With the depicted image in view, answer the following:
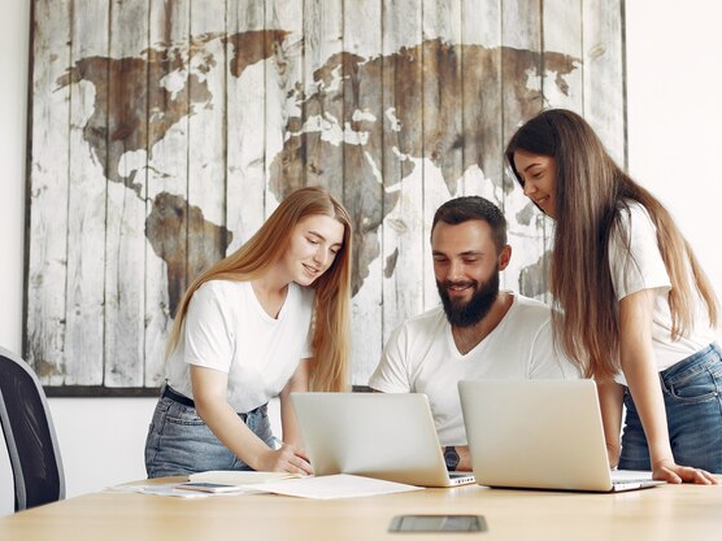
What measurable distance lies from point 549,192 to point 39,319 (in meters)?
1.82

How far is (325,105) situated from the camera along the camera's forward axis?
129 inches

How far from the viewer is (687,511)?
140cm

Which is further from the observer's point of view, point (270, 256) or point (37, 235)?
point (37, 235)

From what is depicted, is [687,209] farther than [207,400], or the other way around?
[687,209]

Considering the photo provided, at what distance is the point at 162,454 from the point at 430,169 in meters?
1.30

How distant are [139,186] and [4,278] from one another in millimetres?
534

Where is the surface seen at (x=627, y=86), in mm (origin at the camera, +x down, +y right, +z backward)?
(-592, 857, -3254)

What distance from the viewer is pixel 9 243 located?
332 cm

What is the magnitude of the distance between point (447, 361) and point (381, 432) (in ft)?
2.34

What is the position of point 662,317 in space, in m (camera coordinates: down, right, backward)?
(0.10, 0.62, -2.08)

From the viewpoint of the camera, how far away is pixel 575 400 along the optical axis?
1.62 meters

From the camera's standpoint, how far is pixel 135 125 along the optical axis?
3.33 metres

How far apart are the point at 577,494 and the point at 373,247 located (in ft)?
5.52

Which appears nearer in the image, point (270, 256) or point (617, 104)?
point (270, 256)

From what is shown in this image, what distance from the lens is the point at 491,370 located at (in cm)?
249

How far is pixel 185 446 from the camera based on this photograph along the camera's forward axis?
8.12ft

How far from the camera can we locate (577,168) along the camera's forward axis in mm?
2141

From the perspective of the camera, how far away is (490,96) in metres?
3.26

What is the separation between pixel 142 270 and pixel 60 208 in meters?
0.35

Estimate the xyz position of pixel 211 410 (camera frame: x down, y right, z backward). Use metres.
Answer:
(0.32, -0.34, -2.30)
